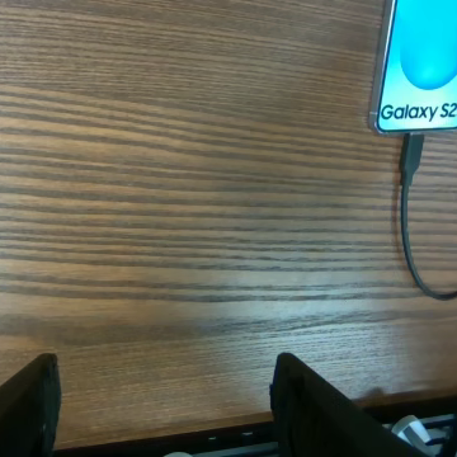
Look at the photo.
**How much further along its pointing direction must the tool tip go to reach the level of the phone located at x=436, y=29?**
Looks like 19.7 centimeters.

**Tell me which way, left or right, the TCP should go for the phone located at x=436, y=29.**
Going by the photo, right.

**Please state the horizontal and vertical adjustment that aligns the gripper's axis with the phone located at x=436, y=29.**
It's 15.7 centimeters to the right and 7.2 centimeters up.

